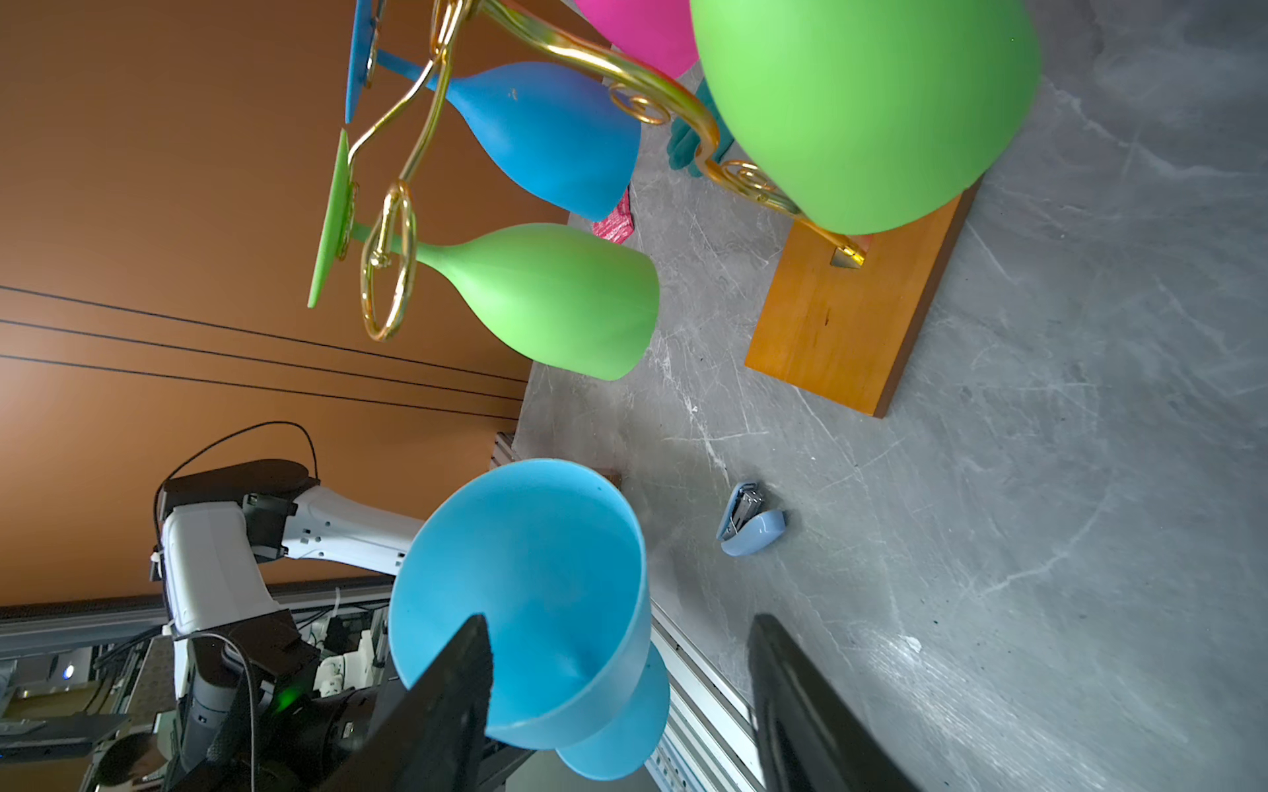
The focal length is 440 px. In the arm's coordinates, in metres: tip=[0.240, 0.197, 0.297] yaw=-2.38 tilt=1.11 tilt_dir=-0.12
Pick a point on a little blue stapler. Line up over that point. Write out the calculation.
Little blue stapler: at (750, 526)
Going straight down, the gripper lands at: (989, 563)
Offset right in the image ≈ -0.148 m
Offset up in the image ≈ 0.021 m
Image right, in the arm's axes = (cos(yaw), sin(yaw)) = (cos(-2.38), sin(-2.38)) = (-0.724, -0.690)
Image up, in the arm's axes = (-sin(yaw), cos(yaw)) = (0.690, -0.724)
Move = offset right × image right + offset up × image up = -0.148 × (-0.724, -0.690) + 0.021 × (0.690, -0.724) = (0.122, 0.087) m
New position = tip + move = (0.240, 0.197) + (0.122, 0.087) = (0.362, 0.284) m
Distance to move = √(0.122² + 0.087²) = 0.150 m
Already lined up (within 0.02 m)? 0.150 ≥ 0.02, so no
